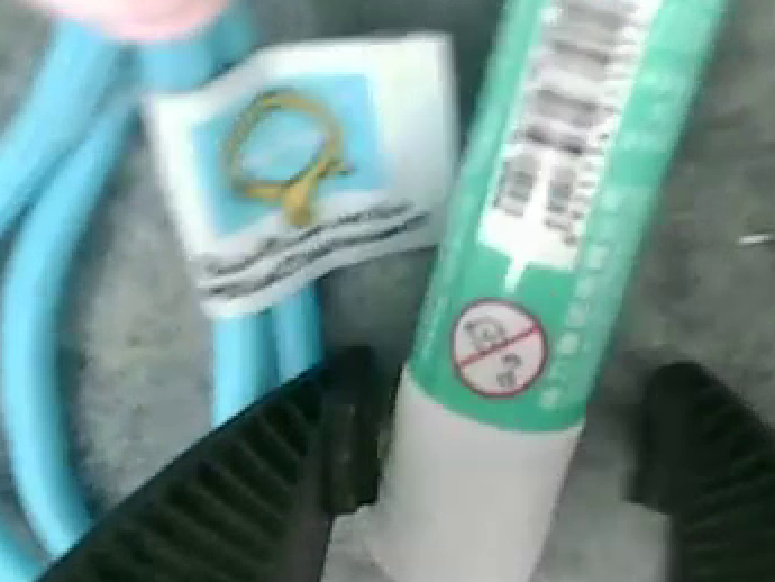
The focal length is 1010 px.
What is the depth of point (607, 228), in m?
0.098
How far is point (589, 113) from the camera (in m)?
0.093
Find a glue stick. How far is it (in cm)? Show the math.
Location: (567, 183)
Endpoints: (464, 159), (648, 224)
Size in pixels = √((648 - 464)² + (224 - 159)²) = 195 px
Real size ≈ 2.0 cm
Distance from the camera = focal length · real size / size in pixels = 1010 · 2.0 / 195 = 10.4 cm
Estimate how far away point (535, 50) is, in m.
0.092
